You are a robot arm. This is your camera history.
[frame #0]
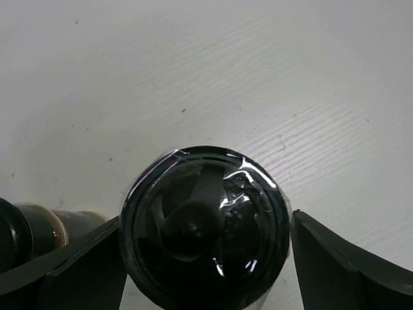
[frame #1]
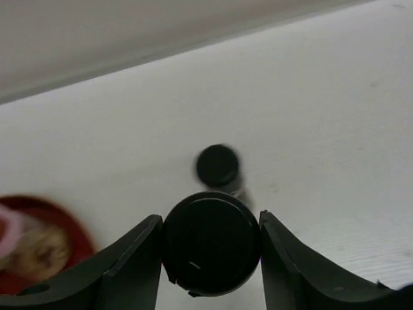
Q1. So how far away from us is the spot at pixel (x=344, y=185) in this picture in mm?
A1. Roughly 363 mm

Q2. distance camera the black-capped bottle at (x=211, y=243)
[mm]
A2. Roughly 131 mm

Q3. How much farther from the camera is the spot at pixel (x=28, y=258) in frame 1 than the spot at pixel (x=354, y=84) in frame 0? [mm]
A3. 105 mm

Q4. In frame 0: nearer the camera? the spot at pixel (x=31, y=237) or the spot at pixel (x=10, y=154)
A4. The spot at pixel (x=31, y=237)

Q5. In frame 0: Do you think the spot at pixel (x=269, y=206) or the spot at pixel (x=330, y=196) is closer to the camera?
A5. The spot at pixel (x=269, y=206)

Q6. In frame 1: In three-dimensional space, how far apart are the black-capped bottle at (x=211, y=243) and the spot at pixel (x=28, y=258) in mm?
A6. Roughly 292 mm

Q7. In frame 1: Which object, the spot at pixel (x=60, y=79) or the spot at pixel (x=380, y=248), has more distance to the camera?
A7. The spot at pixel (x=60, y=79)

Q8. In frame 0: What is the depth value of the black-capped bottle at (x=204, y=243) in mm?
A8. Roughly 113 mm

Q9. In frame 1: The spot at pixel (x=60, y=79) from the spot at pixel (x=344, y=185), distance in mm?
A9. Roughly 447 mm

